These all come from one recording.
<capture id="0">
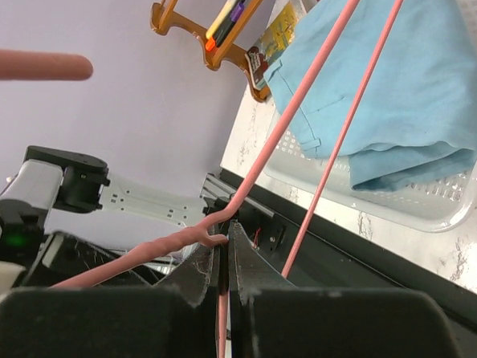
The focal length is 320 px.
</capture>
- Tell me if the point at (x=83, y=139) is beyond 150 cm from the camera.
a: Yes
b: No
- b
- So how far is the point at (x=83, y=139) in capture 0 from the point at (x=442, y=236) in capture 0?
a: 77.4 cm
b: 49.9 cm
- a
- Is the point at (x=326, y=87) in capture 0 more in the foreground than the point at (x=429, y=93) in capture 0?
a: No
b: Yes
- a
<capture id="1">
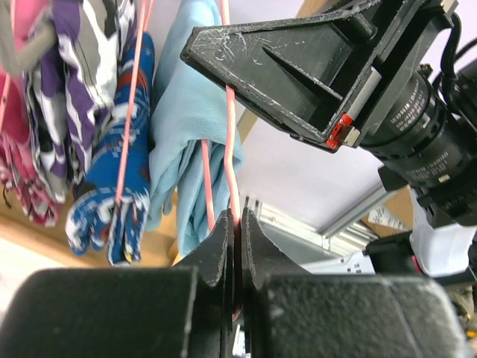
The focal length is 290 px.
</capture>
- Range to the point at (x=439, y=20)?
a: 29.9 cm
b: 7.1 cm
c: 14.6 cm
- c
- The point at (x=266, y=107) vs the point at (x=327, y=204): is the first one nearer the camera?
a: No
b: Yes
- b
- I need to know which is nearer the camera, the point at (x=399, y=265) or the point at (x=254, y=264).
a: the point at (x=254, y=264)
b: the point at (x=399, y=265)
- a
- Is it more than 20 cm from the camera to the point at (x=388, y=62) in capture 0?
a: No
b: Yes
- b
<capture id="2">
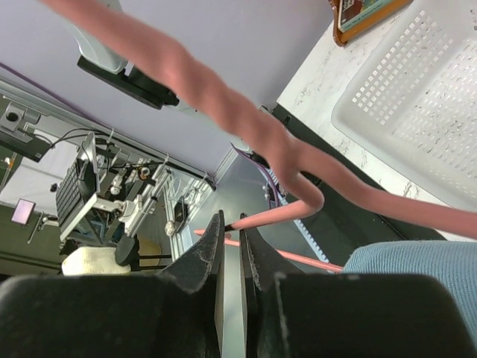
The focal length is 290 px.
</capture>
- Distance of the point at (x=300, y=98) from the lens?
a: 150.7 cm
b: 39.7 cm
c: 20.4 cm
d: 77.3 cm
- d
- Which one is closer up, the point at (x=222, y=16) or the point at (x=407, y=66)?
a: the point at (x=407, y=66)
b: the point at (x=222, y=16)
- a
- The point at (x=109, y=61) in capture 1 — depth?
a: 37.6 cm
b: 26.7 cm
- b
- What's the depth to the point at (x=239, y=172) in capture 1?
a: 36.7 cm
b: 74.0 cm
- b
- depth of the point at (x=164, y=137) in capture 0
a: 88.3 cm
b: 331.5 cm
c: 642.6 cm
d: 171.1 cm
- a
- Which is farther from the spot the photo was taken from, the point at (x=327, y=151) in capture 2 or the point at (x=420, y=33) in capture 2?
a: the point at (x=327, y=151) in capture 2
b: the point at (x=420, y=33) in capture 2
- a
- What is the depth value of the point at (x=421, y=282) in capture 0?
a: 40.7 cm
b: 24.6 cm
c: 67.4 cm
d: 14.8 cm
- a
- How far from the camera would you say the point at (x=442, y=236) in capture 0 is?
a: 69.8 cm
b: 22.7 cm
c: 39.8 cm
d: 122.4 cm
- c
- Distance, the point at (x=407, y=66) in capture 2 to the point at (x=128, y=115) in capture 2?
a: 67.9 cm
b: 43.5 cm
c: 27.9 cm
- a
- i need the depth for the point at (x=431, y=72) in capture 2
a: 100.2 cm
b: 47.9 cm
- b
